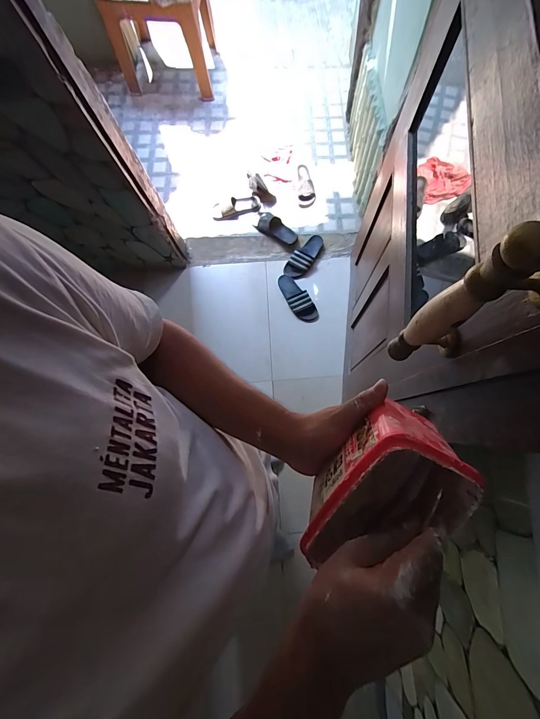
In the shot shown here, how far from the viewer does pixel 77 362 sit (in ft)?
0.684

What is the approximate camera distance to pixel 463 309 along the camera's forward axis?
11.07 inches

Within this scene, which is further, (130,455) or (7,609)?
(130,455)

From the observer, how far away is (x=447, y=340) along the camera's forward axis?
1.360 feet

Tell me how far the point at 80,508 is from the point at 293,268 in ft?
4.766

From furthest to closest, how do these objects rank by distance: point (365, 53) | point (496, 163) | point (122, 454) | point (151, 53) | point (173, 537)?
point (151, 53) > point (365, 53) > point (496, 163) > point (173, 537) > point (122, 454)

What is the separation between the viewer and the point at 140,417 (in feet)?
0.790

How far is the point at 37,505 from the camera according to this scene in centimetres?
17.3

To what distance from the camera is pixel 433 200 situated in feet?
5.020

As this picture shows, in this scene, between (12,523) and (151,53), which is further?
(151,53)

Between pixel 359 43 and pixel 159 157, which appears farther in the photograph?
pixel 159 157

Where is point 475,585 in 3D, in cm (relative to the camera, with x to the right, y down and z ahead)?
(33.8, 35.5, 53.8)

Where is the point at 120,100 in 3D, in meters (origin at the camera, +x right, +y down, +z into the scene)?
(-0.846, -1.522, 1.754)

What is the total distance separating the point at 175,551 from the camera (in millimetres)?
259

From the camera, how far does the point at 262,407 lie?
0.362m

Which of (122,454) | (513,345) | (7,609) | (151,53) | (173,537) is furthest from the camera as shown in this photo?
(151,53)

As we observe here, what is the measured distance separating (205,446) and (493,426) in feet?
0.947

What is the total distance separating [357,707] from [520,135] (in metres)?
1.611

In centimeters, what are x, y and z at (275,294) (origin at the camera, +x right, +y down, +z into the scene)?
(4.0, -34.1, 152.7)

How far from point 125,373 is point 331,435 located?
0.648 ft

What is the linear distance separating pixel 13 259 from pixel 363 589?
29.9 cm

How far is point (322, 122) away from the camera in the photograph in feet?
5.484

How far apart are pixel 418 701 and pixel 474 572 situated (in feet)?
1.442
